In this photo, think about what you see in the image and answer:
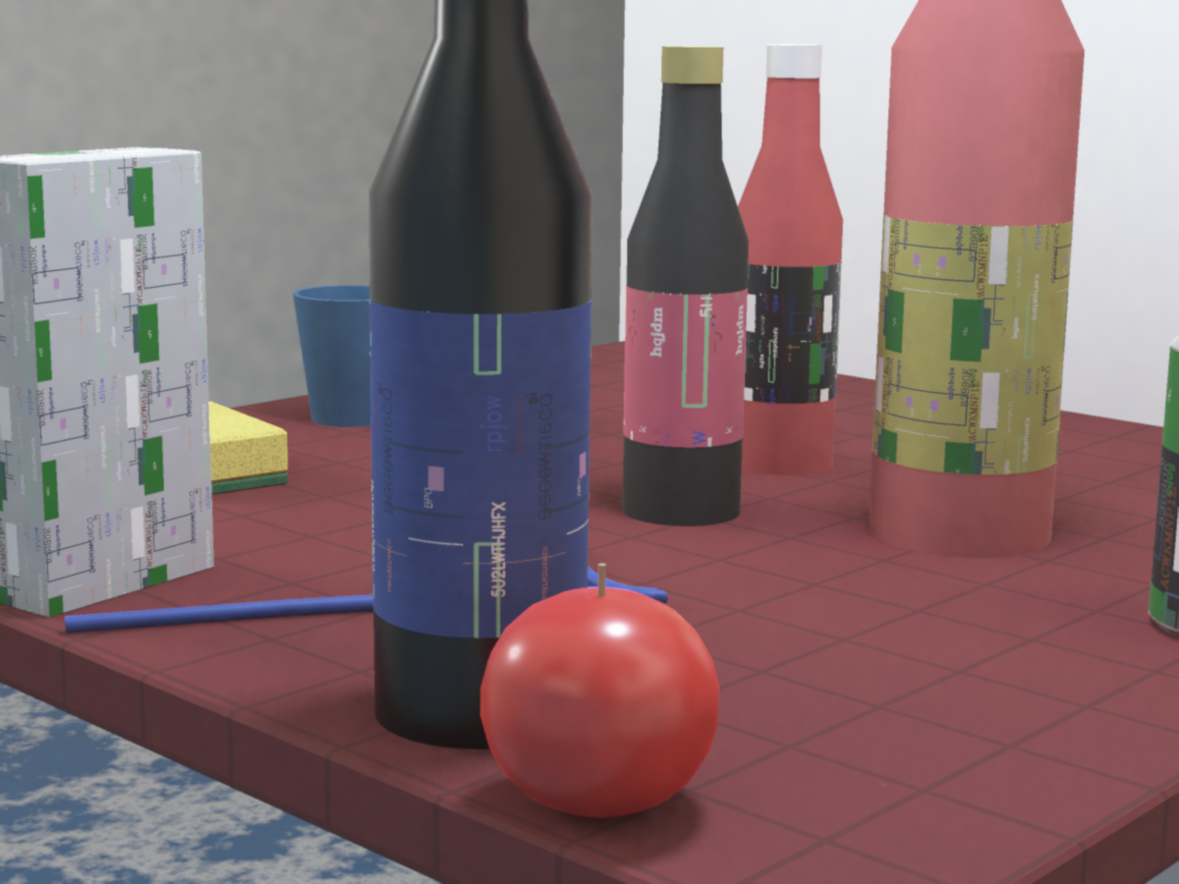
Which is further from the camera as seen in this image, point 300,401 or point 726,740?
point 300,401

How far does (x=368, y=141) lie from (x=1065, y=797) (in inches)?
148.05

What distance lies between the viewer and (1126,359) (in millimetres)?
1197

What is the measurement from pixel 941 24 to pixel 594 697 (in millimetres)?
422

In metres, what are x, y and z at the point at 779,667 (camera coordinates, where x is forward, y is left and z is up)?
(0.738, -0.074, -0.087)

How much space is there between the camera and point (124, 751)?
3.106 meters

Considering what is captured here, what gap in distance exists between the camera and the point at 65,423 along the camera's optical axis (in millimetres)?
777

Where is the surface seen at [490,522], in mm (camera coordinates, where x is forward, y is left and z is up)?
(634, 33, -27)

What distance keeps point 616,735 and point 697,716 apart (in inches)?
1.11

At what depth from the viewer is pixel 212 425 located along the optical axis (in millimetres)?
1013

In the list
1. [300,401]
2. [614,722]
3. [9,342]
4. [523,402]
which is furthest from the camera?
[300,401]

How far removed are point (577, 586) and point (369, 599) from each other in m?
0.162

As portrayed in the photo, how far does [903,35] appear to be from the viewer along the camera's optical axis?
87.5 cm

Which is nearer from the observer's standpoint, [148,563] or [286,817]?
[148,563]

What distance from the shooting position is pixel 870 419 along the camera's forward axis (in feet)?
3.921

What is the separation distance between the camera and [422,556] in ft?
2.101

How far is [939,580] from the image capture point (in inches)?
33.69
